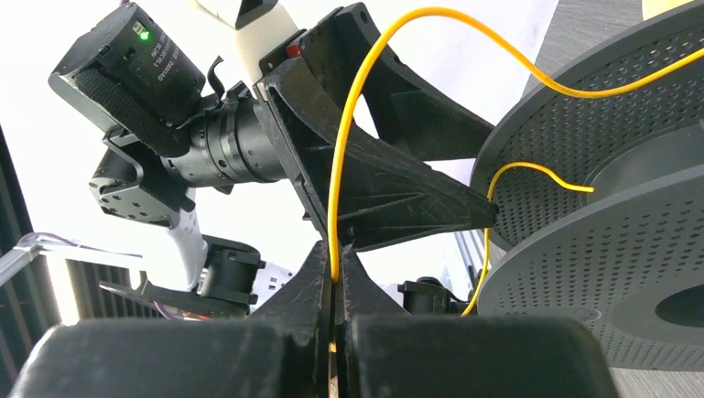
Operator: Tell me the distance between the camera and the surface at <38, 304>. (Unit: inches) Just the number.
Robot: 96.7
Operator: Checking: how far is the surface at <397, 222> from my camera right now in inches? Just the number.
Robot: 8.0
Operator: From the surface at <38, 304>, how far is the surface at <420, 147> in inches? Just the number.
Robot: 121.8
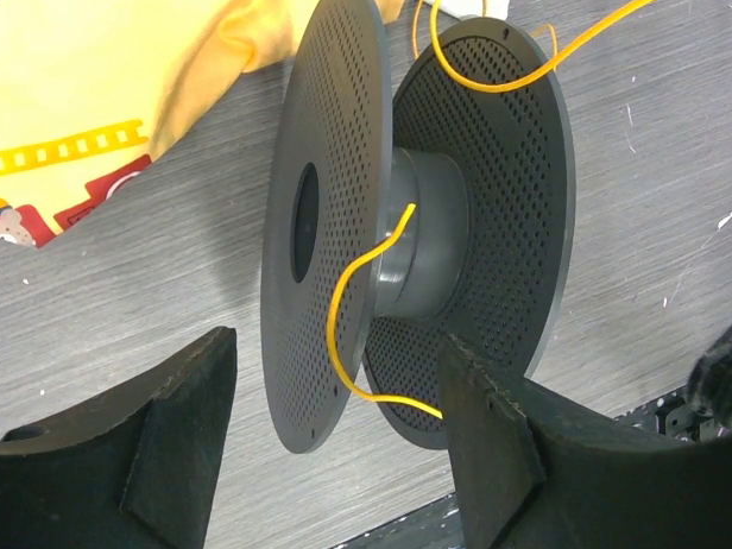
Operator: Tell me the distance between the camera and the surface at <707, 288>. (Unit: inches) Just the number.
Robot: 18.5
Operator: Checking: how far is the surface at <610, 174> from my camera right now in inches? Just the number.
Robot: 15.8
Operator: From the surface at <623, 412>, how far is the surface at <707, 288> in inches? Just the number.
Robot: 5.3
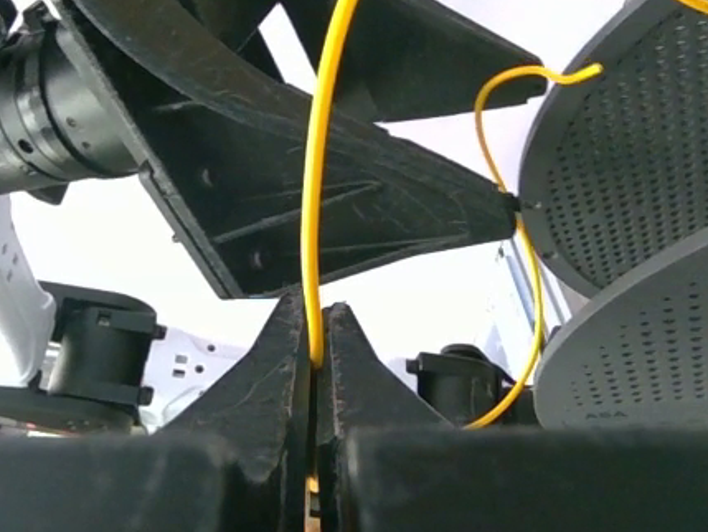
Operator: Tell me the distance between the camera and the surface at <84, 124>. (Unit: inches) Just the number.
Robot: 8.5
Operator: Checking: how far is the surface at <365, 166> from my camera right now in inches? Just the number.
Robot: 7.0
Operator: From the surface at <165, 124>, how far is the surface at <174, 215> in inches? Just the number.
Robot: 1.0
